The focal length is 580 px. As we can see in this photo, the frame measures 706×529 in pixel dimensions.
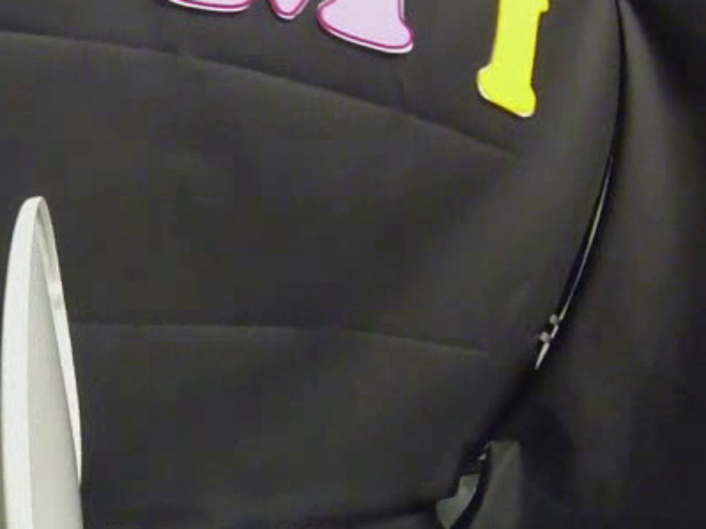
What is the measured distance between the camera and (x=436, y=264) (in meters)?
0.966

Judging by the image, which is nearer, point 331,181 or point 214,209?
point 214,209

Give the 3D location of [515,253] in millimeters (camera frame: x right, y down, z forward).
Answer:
(315, -32, 1074)

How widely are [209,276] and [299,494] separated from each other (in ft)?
1.763

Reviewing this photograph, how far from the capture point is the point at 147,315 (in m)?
0.704

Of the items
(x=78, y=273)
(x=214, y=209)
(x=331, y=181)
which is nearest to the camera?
(x=78, y=273)

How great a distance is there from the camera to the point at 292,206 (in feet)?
2.552

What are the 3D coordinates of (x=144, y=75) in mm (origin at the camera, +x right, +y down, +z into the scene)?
(-216, -256, 610)

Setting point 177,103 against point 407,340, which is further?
point 407,340

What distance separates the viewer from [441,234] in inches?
37.41

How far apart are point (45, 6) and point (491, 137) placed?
0.704m

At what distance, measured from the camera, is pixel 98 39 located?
56.6 centimetres

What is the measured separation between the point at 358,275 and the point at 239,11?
45.2 cm

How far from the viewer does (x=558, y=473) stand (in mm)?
1158

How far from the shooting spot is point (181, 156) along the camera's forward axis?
665 millimetres

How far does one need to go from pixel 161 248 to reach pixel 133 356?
172mm

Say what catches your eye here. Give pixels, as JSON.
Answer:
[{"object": "toilet lid", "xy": [38, 388]}]

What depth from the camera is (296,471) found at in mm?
966
